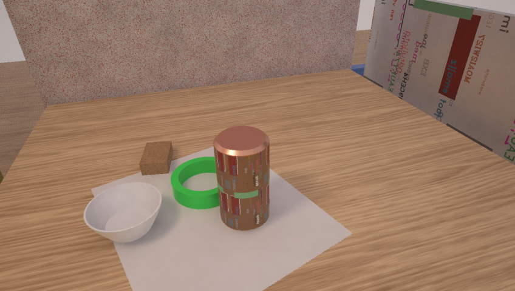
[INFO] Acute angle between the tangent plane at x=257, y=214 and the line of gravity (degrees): 0°
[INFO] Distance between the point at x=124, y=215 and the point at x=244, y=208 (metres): 0.168 m
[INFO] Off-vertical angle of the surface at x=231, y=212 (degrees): 0°
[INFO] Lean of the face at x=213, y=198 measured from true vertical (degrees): 0°
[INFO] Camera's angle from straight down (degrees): 59°
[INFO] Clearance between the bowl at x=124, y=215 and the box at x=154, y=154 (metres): 0.069 m
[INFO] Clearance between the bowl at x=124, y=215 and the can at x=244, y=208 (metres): 0.072 m
